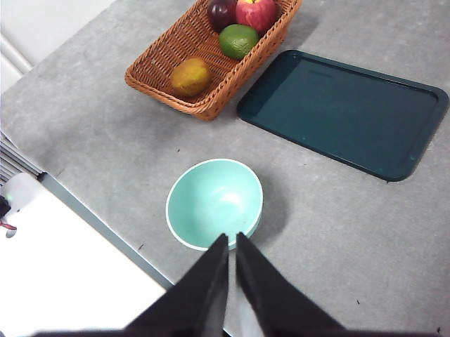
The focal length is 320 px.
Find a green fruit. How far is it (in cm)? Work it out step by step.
Pixel: (238, 40)
Edge pixels: (223, 53), (250, 27)
Span in pixels = sqrt((250 - 223)**2 + (53 - 27)**2) = 37 px
Actual span ~ 6.0 cm
Depth = focal length * actual span / span in pixels = 320 * 6.0 / 37 = 51.9 cm
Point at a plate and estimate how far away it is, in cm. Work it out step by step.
Pixel: (344, 111)
Edge pixels: (263, 73), (429, 141)
Span in pixels = sqrt((429 - 263)**2 + (141 - 73)**2) = 179 px
Actual span ~ 27.0 cm
Depth = focal length * actual span / span in pixels = 320 * 27.0 / 179 = 48.3 cm
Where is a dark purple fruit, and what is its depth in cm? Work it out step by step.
Pixel: (221, 12)
Edge pixels: (209, 16), (235, 16)
Span in pixels = 235 - 209 = 26 px
Actual span ~ 4.8 cm
Depth = focal length * actual span / span in pixels = 320 * 4.8 / 26 = 59.1 cm
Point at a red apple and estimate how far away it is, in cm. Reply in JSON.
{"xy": [257, 13], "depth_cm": 52.5}
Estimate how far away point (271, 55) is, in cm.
56.4
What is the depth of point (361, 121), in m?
0.444
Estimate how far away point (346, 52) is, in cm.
52.5
